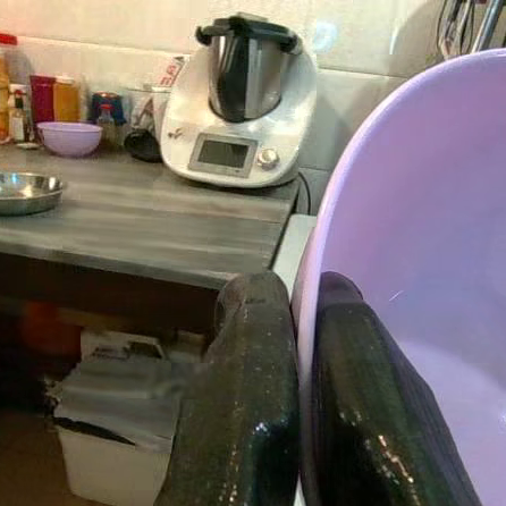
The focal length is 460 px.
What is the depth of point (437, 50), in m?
0.994
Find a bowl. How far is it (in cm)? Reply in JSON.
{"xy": [66, 138], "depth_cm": 98.1}
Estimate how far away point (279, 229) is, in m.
0.683
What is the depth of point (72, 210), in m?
0.656
